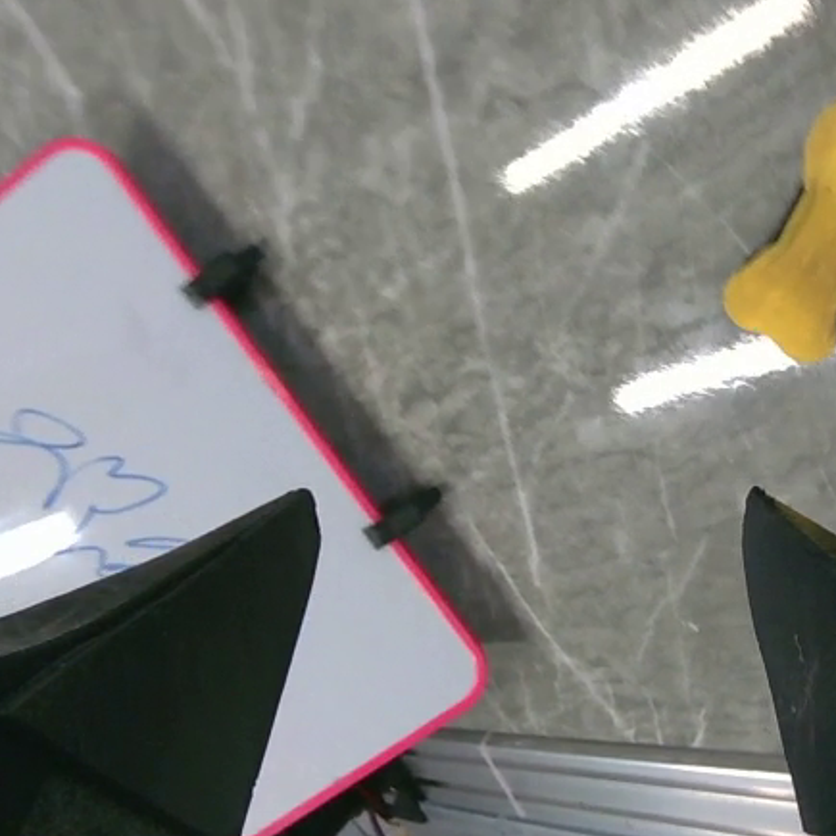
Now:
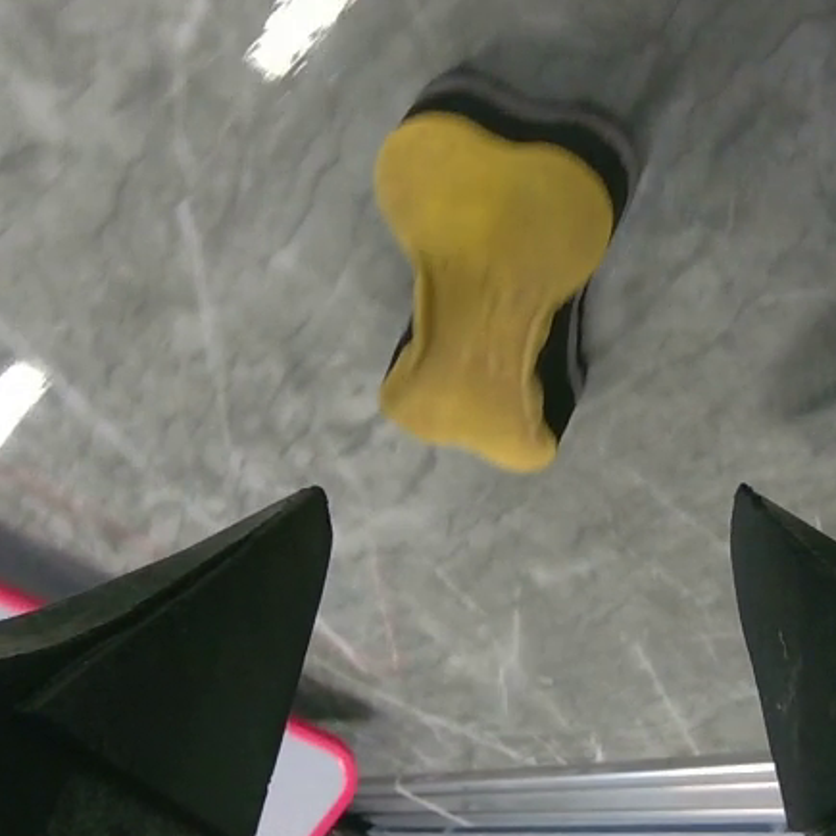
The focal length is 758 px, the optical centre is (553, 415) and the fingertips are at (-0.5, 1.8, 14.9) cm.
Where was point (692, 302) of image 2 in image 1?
out of view
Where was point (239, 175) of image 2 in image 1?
[696, 128]
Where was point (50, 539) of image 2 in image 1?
[358, 390]
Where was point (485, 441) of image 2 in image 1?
[786, 333]
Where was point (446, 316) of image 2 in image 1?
[808, 228]
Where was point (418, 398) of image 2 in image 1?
[757, 287]
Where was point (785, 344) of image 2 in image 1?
out of view
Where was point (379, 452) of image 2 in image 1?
[677, 353]
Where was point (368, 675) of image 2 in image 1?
[536, 591]
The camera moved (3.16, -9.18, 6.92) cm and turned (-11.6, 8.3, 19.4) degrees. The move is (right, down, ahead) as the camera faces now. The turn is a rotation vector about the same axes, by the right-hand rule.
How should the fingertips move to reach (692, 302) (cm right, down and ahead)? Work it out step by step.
In image 1: out of view, so can't triangulate
Estimated depth ≈ 13.9 cm
Right of the camera = (x - centre x) * depth / focal length = (692 - 553) * 13.9 / 758 = 2.5 cm
Down from the camera = (y - centre y) * depth / focal length = (302 - 415) * 13.9 / 758 = -2.1 cm
Offset = (right, down, depth) - fingertips = (2.5, -2.1, 13.9) - (-0.5, 1.8, 14.9) = (3.0, -3.9, -1.0) cm
Would the fingertips close on that exact spot? no
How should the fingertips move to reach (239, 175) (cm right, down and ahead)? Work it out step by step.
In image 1: (696, 128)
Lens distortion: small
With the camera's turn undone = (696, 128) rotated by (11.6, -8.3, -19.4) degrees = (455, -76)
Parallax in y = -76 - 175 = -251 px
Pixels from centre = -76 - 415 = -491 px
Depth = (focal length * move down - pixels from centre * move ahead) / parallax = (758 * (-9.18) - (-491) * 6.92) / (-251) = (-6958.44 - (-3397.72)) / (-251) = -3560.72 / (-251) = 14.2 cm
Right of the camera = (x - centre x) * depth / focal length = (239 - 553) * 14.2 / 758 = -5.9 cm
Down from the camera = (y - centre y) * depth / focal length = (175 - 415) * 14.2 / 758 = -4.5 cm
Offset = (right, down, depth) - fingertips = (-5.9, -4.5, 14.2) - (-0.5, 1.8, 14.9) = (-5.4, -6.3, -0.7) cm
Would the fingertips close on that exact spot? no
